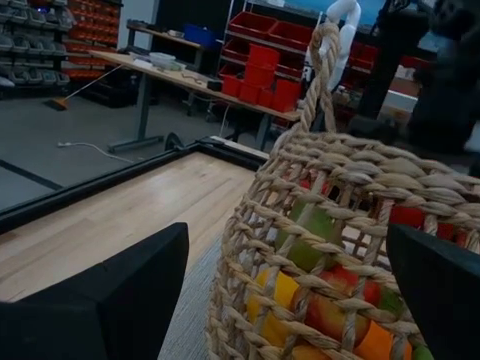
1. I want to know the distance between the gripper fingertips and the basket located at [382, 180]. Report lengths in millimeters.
93
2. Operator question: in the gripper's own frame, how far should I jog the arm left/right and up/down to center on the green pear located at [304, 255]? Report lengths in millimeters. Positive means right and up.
13, -50
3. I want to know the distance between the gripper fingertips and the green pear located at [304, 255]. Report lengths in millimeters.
86
